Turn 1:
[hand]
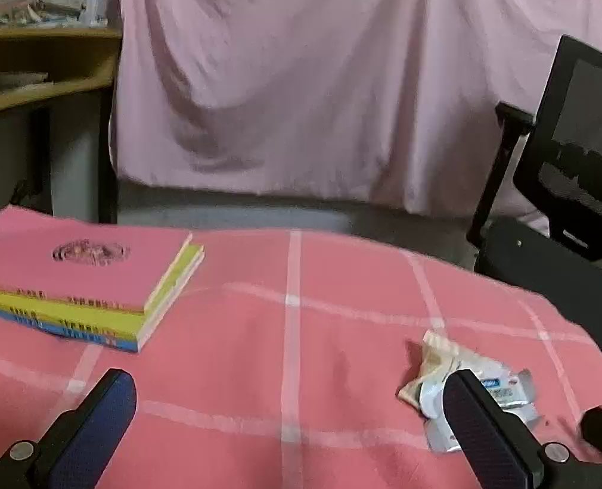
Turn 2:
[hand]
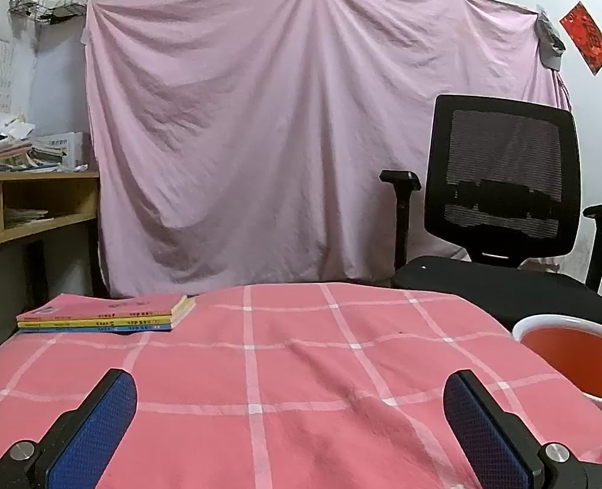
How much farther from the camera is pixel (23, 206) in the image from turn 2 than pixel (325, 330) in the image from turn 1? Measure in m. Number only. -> 0.666
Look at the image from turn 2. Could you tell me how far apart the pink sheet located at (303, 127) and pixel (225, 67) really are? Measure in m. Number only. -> 0.340
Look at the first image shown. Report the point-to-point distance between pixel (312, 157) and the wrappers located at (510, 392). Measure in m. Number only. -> 0.859
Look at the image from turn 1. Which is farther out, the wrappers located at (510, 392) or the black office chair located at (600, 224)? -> black office chair
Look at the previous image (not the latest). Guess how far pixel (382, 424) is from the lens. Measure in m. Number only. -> 0.167
